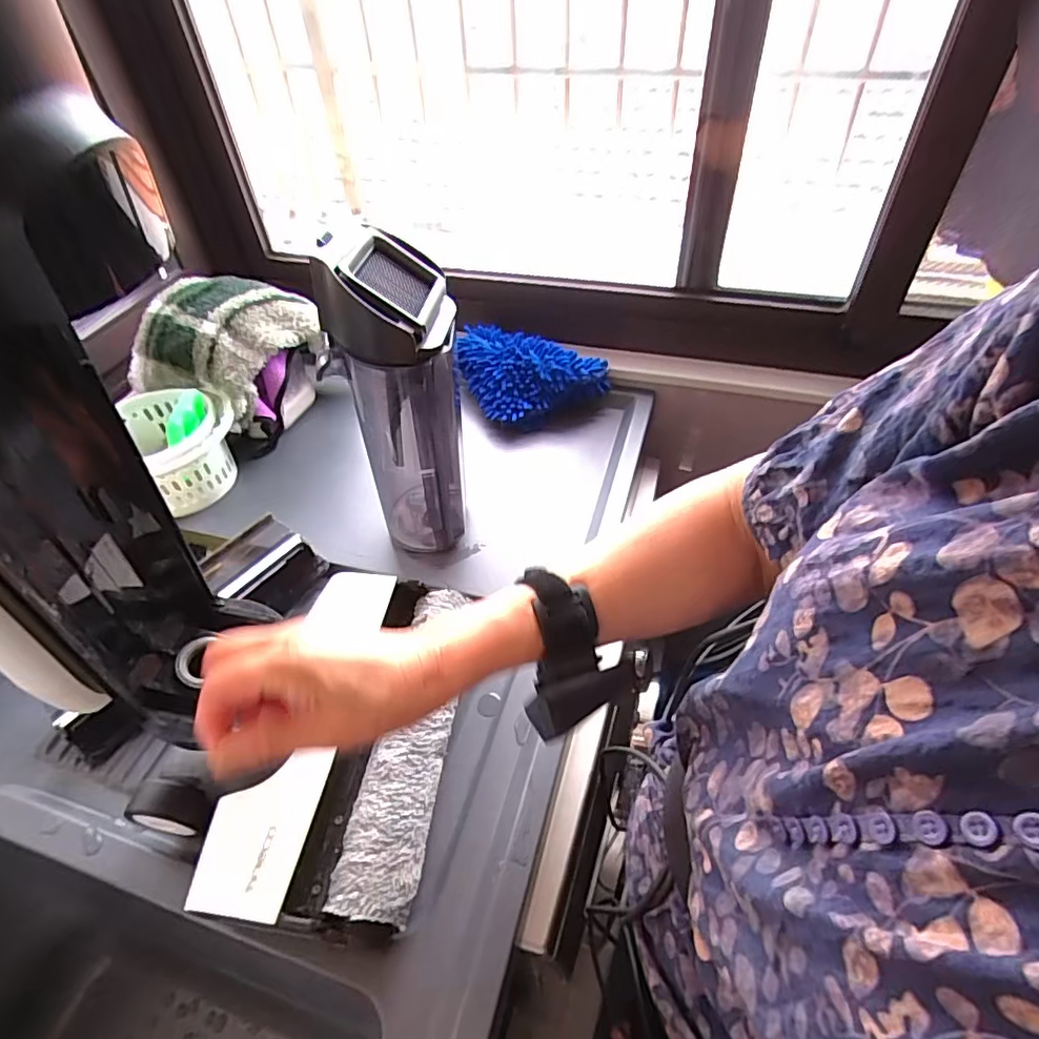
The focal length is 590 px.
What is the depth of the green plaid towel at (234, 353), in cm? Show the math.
Opposite edges: (161, 291), (319, 354)
Real size ~ 20.6 cm
Size in the image = sqrt((319 - 161)**2 + (354 - 291)**2) = 170 px
Distance from the camera = focal length * real size / size in the image = 590 * 20.6 / 170 = 71.5 cm
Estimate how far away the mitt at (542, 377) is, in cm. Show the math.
Opposite edges: (456, 354), (610, 388)
Real size ~ 20.6 cm
Size in the image = sqrt((610 - 456)**2 + (388 - 354)**2) = 158 px
Distance from the camera = focal length * real size / size in the image = 590 * 20.6 / 158 = 76.9 cm
